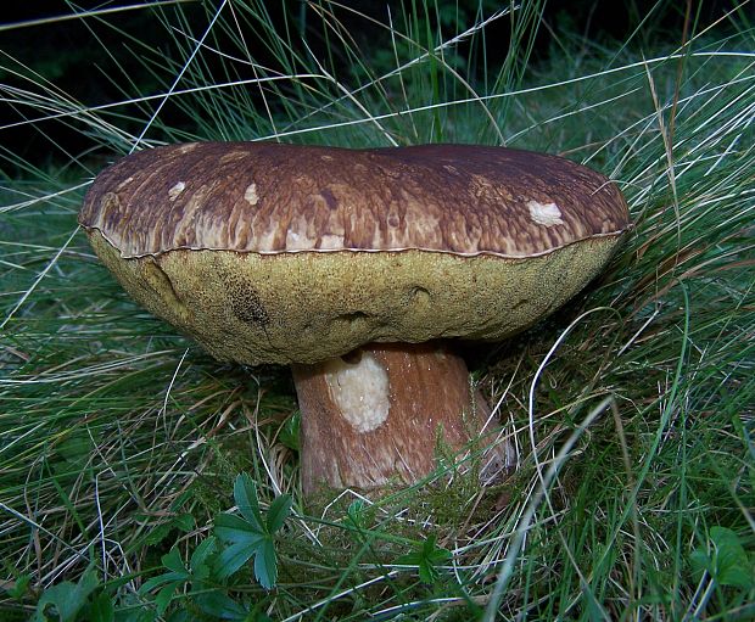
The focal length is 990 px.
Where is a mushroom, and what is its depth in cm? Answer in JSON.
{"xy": [357, 274], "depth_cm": 30.5}
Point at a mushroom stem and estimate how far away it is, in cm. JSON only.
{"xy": [387, 416], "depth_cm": 39.3}
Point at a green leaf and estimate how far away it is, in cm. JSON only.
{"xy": [247, 500], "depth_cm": 32.8}
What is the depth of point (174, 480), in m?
0.414
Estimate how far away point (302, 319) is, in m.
0.322
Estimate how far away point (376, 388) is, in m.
0.391
